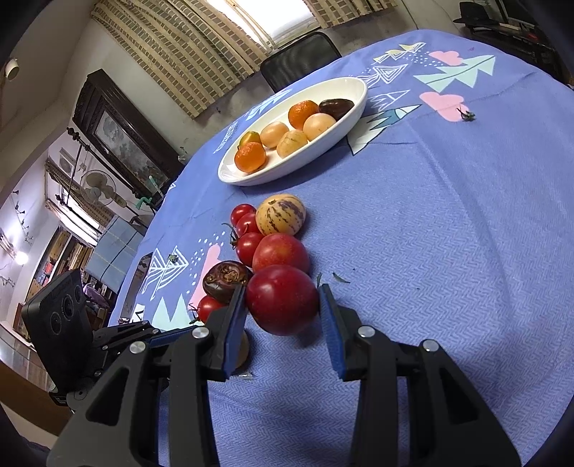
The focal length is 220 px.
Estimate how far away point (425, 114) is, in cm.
17.3
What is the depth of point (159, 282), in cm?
30.6
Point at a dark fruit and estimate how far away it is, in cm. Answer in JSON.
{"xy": [282, 297], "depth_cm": 10.4}
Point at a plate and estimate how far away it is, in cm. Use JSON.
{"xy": [339, 88], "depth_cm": 28.9}
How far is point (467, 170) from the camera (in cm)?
11.5
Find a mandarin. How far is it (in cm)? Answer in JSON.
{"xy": [301, 111], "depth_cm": 25.8}
